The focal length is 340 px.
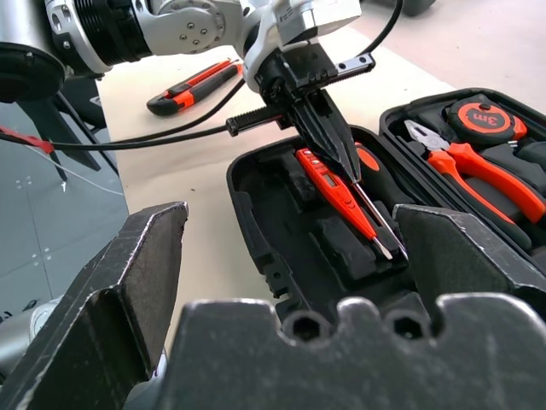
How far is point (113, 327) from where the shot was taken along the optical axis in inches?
2.37

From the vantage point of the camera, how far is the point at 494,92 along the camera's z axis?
333mm

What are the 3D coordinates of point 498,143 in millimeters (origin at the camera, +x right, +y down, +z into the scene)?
(199, -52, 293)

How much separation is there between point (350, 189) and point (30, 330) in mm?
325

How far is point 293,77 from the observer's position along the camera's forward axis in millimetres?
234

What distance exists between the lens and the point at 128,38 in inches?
10.01

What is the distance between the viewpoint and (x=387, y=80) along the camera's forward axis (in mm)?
420

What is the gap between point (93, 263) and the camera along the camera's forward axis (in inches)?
2.52

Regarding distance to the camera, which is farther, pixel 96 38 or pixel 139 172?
pixel 139 172

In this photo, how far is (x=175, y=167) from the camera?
33.3cm

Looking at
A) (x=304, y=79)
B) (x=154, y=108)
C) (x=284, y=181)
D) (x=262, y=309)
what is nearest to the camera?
(x=262, y=309)

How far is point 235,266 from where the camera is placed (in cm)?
25.3

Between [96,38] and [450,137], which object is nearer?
[96,38]

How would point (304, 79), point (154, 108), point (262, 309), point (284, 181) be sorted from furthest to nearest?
point (154, 108)
point (284, 181)
point (304, 79)
point (262, 309)

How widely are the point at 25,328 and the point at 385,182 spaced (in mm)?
357

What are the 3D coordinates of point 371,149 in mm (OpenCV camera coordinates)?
(89, -46, 297)

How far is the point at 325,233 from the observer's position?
0.241 m

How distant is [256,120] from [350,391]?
230mm

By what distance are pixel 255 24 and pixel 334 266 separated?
0.625ft

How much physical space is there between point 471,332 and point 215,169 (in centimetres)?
29.6

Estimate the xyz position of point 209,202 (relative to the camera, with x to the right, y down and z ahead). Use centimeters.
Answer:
(-5.3, 0.0, 29.8)

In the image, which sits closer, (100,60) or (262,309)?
(262,309)

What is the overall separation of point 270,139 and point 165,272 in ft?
0.936
